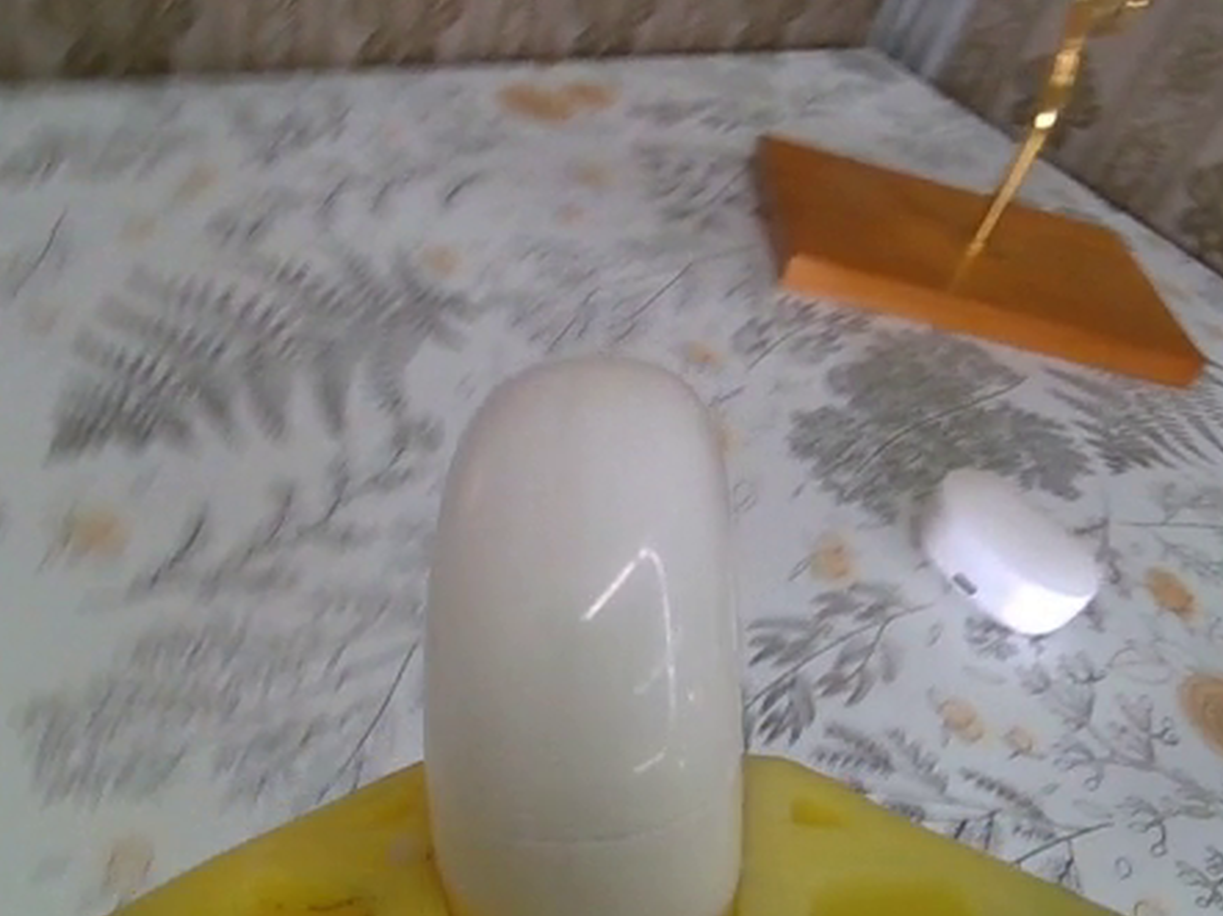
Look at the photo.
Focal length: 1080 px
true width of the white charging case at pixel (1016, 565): 3.7 cm
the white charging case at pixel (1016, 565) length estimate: 5.5 cm
